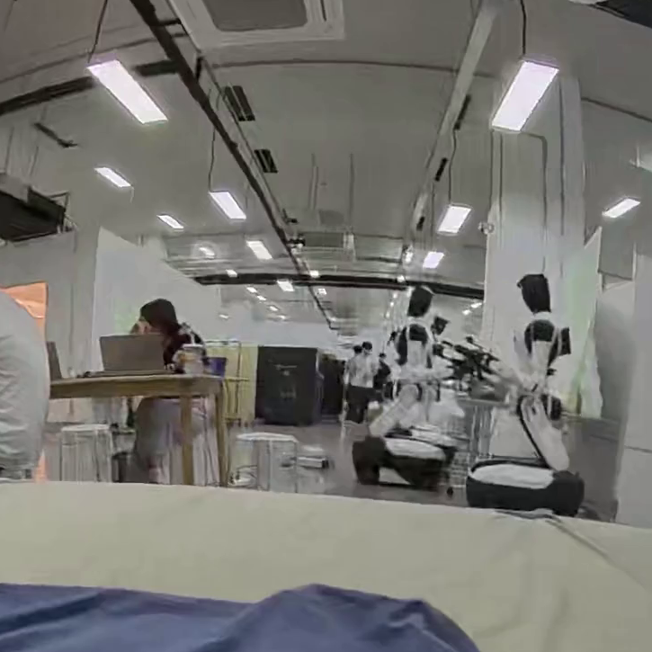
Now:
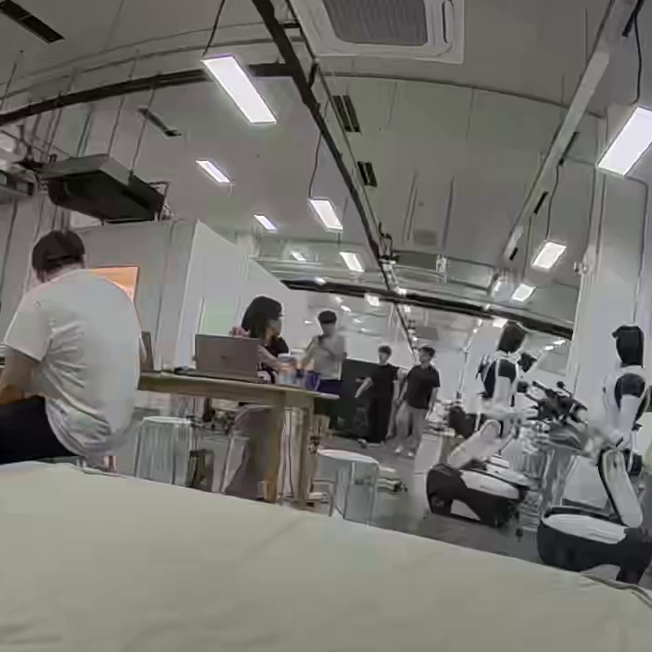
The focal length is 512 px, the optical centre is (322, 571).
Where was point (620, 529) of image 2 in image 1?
[547, 473]
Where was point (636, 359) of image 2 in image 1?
[543, 305]
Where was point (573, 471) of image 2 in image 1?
[494, 424]
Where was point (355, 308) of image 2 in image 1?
[269, 296]
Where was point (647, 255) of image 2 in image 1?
[550, 208]
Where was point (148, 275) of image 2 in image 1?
[57, 289]
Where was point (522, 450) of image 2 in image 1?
[448, 413]
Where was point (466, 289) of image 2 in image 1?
[376, 263]
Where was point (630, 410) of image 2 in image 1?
[542, 355]
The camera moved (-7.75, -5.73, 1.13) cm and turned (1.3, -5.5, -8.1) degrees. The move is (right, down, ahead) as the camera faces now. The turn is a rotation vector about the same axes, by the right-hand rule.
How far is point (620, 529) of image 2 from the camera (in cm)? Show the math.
In image 1: (547, 473)
Lens distortion: too large to triangulate
Depth by eye ≈ 265.7 cm
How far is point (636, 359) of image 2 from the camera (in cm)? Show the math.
In image 1: (543, 305)
Lens distortion: too large to triangulate
Depth by eye ≈ 247.7 cm
